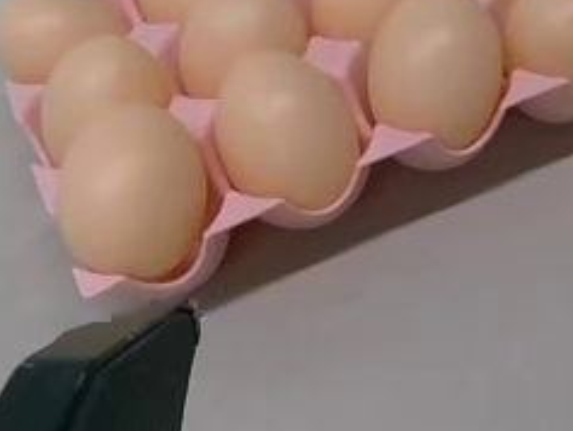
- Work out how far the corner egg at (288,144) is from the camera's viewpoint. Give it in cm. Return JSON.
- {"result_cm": 26}
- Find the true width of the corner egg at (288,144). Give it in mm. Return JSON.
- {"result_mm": 40}
